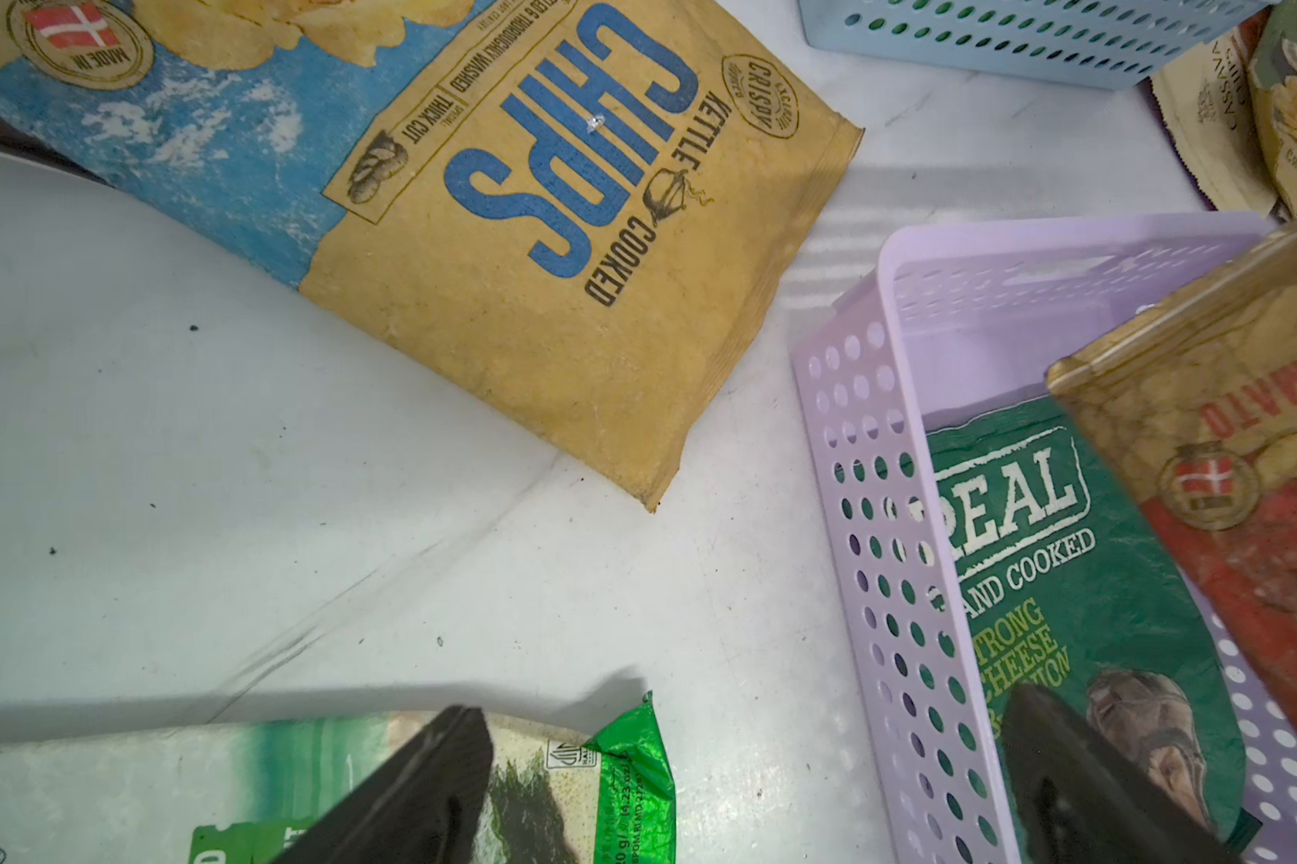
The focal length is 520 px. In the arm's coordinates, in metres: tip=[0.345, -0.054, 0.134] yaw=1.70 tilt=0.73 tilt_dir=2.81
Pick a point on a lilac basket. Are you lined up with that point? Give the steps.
Lilac basket: at (940, 354)
Going straight down, the gripper lands at: (604, 619)
Error right in the picture ~ 0.167 m
Error up in the picture ~ 0.116 m
Picture right, in the arm's axes = (cos(yaw), sin(yaw)) = (cos(1.70), sin(1.70)) = (-0.129, 0.992)
Picture up, in the arm's axes = (-sin(yaw), cos(yaw)) = (-0.992, -0.129)
Move = error right * picture right + error up * picture up = 0.167 * (-0.129, 0.992) + 0.116 * (-0.992, -0.129) = (-0.137, 0.151) m
Target = tip + move = (0.345, -0.054) + (-0.137, 0.151) = (0.208, 0.097) m
Distance to move = sqrt((-0.137)**2 + 0.151**2) = 0.204 m
Lined up (within 0.02 m)? 0.204 >= 0.02, so no
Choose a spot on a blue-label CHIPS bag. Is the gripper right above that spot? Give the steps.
Blue-label CHIPS bag: at (523, 161)
Going straight down, the gripper lands at: (604, 619)
Error right in the picture ~ -0.040 m
Error up in the picture ~ 0.157 m
Picture right, in the arm's axes = (cos(yaw), sin(yaw)) = (cos(1.70), sin(1.70)) = (-0.129, 0.992)
Picture up, in the arm's axes = (-sin(yaw), cos(yaw)) = (-0.992, -0.129)
Move = error right * picture right + error up * picture up = -0.040 * (-0.129, 0.992) + 0.157 * (-0.992, -0.129) = (-0.151, -0.060) m
Target = tip + move = (0.345, -0.054) + (-0.151, -0.060) = (0.194, -0.114) m
Distance to move = sqrt((-0.151)**2 + (-0.060)**2) = 0.162 m
Lined up (within 0.02 m)? 0.162 >= 0.02, so no
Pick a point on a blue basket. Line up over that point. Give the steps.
Blue basket: at (1063, 23)
Going straight down, the gripper lands at: (604, 619)
Error right in the picture ~ 0.226 m
Error up in the picture ~ 0.284 m
Picture right, in the arm's axes = (cos(yaw), sin(yaw)) = (cos(1.70), sin(1.70)) = (-0.129, 0.992)
Picture up, in the arm's axes = (-sin(yaw), cos(yaw)) = (-0.992, -0.129)
Move = error right * picture right + error up * picture up = 0.226 * (-0.129, 0.992) + 0.284 * (-0.992, -0.129) = (-0.311, 0.188) m
Target = tip + move = (0.345, -0.054) + (-0.311, 0.188) = (0.034, 0.134) m
Distance to move = sqrt((-0.311)**2 + 0.188**2) = 0.363 m
Lined up before moving (within 0.02 m)? 0.363 >= 0.02, so no
